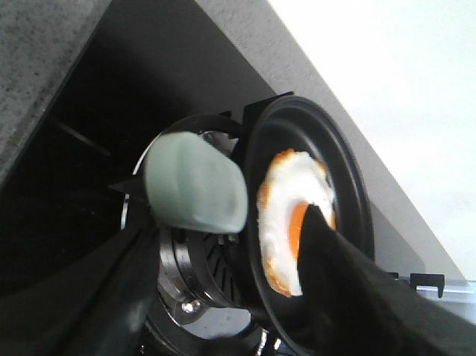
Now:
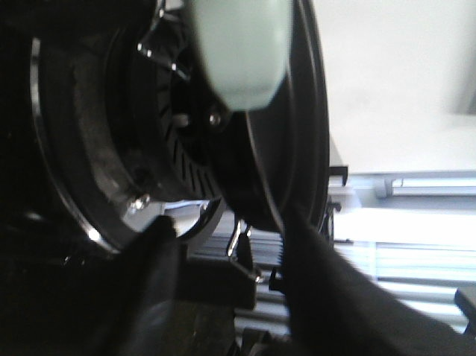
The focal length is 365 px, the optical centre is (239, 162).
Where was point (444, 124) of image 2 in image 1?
out of view
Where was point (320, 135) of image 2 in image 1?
[363, 251]
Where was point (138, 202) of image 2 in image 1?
[189, 305]
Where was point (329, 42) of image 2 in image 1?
[410, 149]
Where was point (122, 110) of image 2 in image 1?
[181, 235]
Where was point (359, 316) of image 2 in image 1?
on the gripper
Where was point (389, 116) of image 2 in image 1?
out of view
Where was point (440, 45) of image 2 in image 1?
out of view
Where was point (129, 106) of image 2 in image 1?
[186, 232]
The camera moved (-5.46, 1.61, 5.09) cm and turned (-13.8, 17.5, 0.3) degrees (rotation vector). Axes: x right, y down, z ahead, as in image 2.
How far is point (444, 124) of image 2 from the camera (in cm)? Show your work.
Same point in image 1: out of view, so can't triangulate
Estimated depth ≈ 82.4 cm
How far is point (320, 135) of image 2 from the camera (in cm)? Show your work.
Same point in image 1: (363, 251)
Lens distortion: small
Without the rotation = (363, 251) rotated by (13.8, -17.5, -0.3) degrees = (245, 158)
Parallax in x = 245 - 320 = -75 px
Pixels from centre = 245 - 239 = 6 px
Depth = (focal length × move right - pixels from centre × move ahead) / parallax = (365 × (-5.46) - 6 × 5.09) / (-75) = (-1992.9 - 30.54) / (-75) = -2023.44 / (-75) = 27.0 cm
